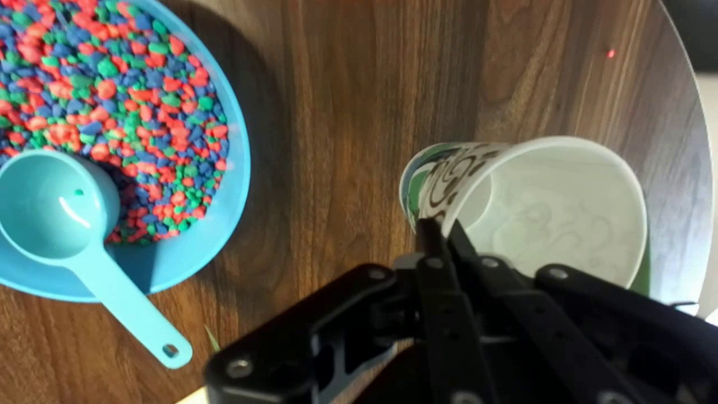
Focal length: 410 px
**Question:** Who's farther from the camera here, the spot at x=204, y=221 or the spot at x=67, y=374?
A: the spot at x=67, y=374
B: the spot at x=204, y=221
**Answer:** A

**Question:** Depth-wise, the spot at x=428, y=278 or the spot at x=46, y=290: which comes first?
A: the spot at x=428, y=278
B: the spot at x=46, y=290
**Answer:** A

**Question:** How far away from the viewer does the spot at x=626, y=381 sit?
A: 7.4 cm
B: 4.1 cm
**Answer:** A

